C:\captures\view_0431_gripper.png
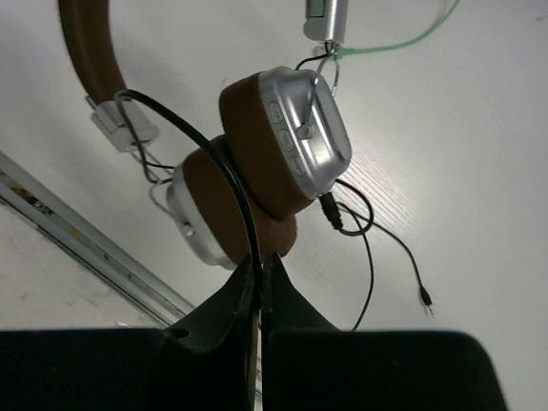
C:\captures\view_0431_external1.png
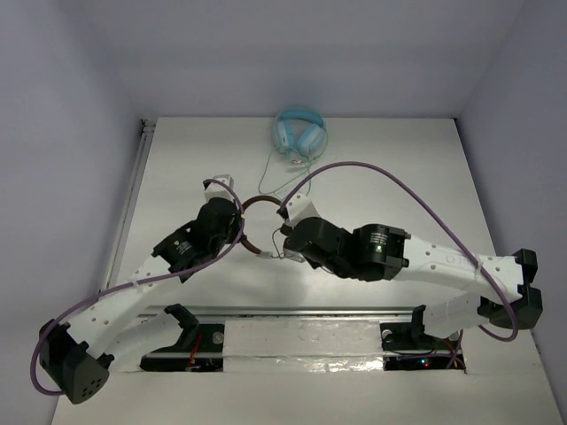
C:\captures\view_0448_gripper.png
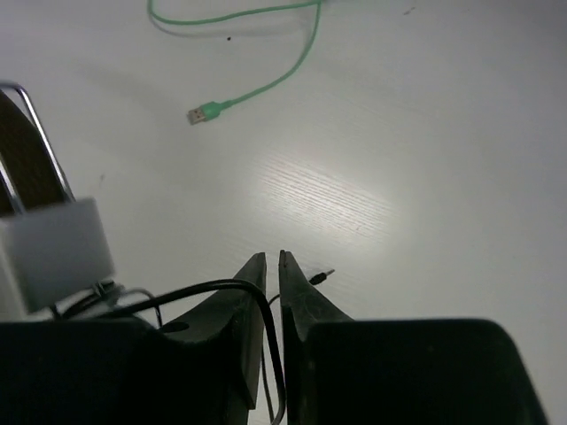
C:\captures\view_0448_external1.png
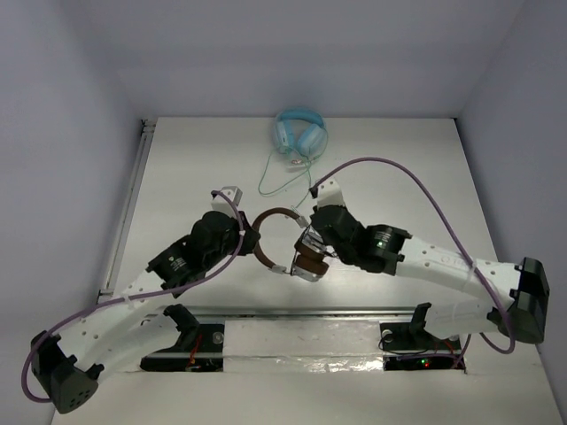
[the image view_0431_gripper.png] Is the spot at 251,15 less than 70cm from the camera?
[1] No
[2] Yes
[2]
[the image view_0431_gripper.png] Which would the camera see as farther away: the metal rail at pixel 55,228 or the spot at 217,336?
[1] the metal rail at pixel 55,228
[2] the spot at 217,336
[1]
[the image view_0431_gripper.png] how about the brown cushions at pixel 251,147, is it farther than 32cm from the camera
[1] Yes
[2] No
[2]
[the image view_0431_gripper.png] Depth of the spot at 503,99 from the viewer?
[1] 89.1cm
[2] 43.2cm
[2]
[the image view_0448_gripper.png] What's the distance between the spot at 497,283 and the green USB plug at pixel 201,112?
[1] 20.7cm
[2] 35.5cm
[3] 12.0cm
[2]
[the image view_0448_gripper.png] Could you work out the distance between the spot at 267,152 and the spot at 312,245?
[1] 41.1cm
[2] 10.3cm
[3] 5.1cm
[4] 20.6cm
[2]
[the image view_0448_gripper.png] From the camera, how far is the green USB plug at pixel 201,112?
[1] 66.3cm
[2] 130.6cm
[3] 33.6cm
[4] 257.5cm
[3]
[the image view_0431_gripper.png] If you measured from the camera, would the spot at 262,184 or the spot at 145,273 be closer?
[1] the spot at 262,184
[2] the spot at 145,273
[1]
